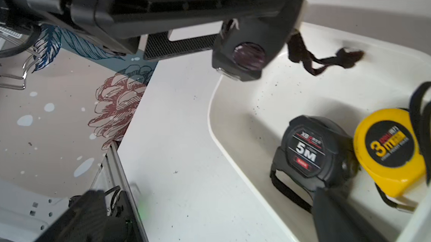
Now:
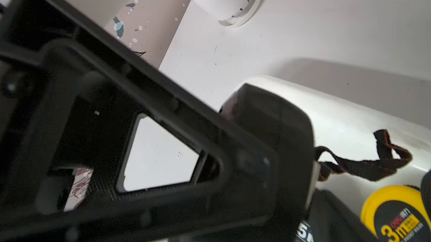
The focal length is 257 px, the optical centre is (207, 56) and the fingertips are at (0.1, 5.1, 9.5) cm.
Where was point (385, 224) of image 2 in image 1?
[374, 140]
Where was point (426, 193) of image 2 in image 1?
[414, 110]
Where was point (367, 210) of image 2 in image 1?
[359, 130]
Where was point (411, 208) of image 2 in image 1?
[400, 126]
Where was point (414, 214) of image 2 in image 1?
[401, 130]
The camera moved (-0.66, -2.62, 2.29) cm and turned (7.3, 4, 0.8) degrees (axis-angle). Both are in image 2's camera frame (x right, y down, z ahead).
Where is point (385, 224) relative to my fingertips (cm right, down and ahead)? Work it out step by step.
In image 1: (374, 140)
Lens distortion: small, but non-square pixels can throw off triangulation
Depth ≈ 19.4 cm
Right of the camera ≈ 13.4 cm
Down from the camera ≈ 11.9 cm
Offset = (right, down, depth) − fingertips = (13.4, 11.9, 19.4) − (0.1, 5.1, 9.5) = (13.3, 6.8, 9.9) cm
Would closing now pinch that exact spot? no
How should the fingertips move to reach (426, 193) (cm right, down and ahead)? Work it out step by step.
In image 1: (414, 110)
Lens distortion: small, but non-square pixels can throw off triangulation
Depth ≈ 17.5 cm
Right of the camera ≈ 15.0 cm
Down from the camera ≈ 8.8 cm
Offset = (right, down, depth) − fingertips = (15.0, 8.8, 17.5) − (0.1, 5.1, 9.5) = (14.9, 3.7, 8.0) cm
Would closing now pinch that exact spot? no
